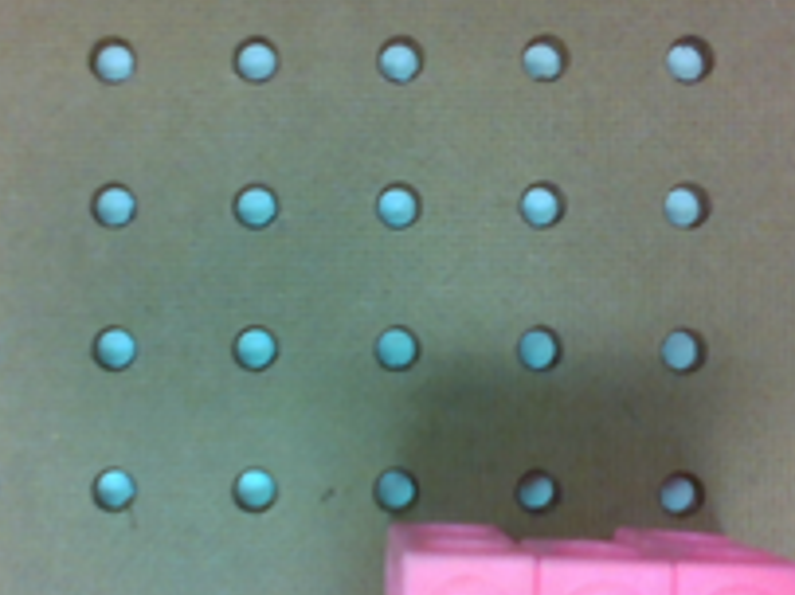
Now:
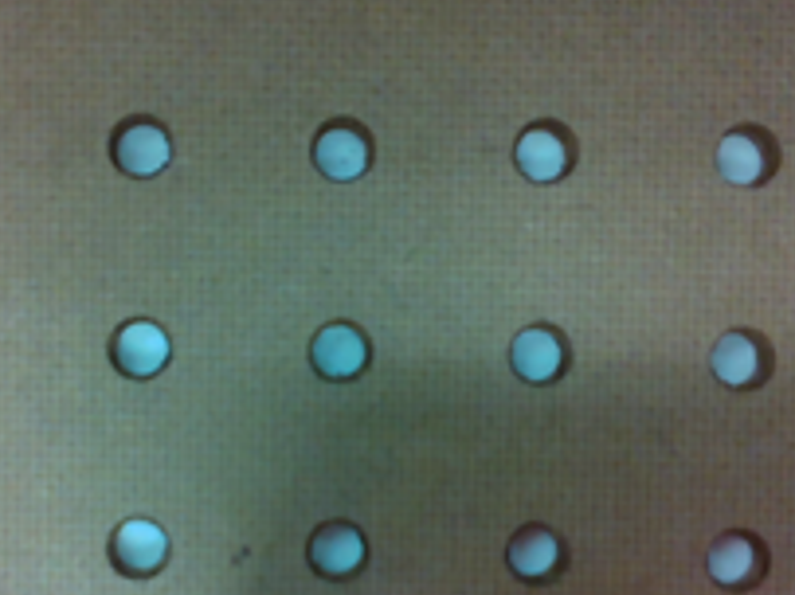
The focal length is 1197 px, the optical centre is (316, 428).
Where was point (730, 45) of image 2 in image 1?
[673, 128]
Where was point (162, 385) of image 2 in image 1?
[271, 374]
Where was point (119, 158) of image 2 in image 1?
[240, 214]
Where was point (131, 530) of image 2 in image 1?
[249, 478]
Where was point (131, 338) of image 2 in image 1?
[248, 341]
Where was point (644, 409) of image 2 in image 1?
[615, 387]
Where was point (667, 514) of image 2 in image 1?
[632, 463]
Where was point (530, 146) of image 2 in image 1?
[532, 201]
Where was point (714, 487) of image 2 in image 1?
[666, 443]
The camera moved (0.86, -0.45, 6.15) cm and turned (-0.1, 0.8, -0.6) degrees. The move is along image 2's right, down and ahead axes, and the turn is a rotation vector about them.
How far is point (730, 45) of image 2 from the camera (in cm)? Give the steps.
In image 1: (673, 128)
Lens distortion: small
Without the rotation = (673, 128) rotated by (0.1, -0.8, 0.6) degrees = (658, 131)
Shift in y = 131 - 45 = 86 px
Pixels from centre = 131 - 428 = -297 px
Depth = (focal length * move down - pixels from centre * move ahead) / shift = (1197 * (-0.45) - (-297) * 6.15) / 86 = (-538.65 - (-1826.55)) / 86 = 1287.9 / 86 = 15.0 cm
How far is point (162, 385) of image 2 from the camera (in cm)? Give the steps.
In image 1: (271, 374)
Lens distortion: small
Without the rotation = (271, 374) rotated by (0.1, -0.8, 0.6) degrees = (255, 371)
Shift in x = 255 - 162 = 93 px
Pixels from centre = 255 - 316 = -61 px
Depth = (focal length * move right - pixels from centre * move ahead) / shift = (1197 * 0.86 - (-61) * 6.15) / 93 = (1029.42 - (-375.15)) / 93 = 1404.57 / 93 = 15.1 cm
